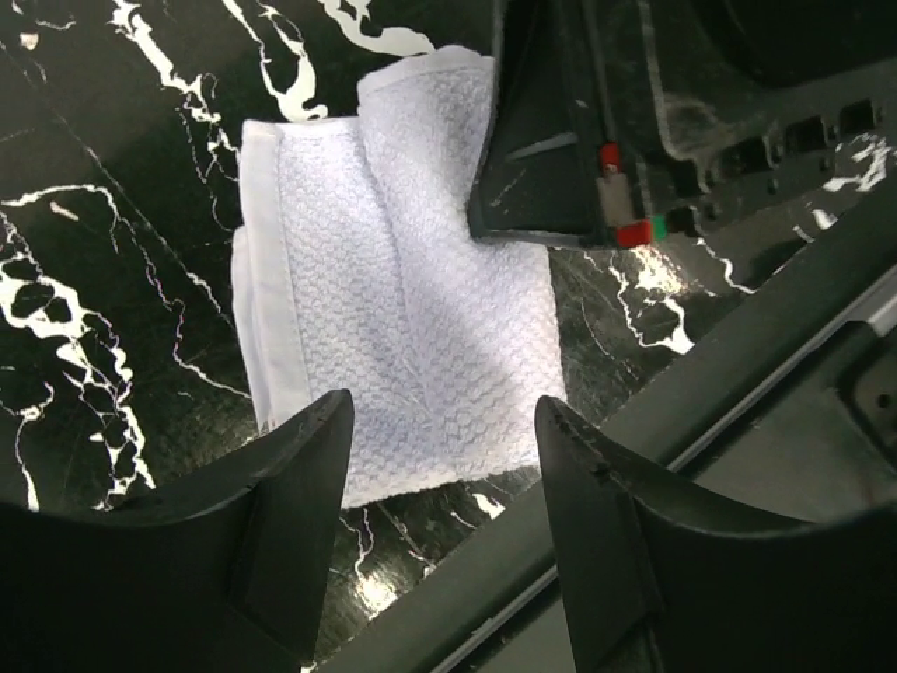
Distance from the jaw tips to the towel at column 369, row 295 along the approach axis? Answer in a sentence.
The towel at column 369, row 295 is 6.2cm ahead.
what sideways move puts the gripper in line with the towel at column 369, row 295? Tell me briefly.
Approximately 2.9cm to the left.
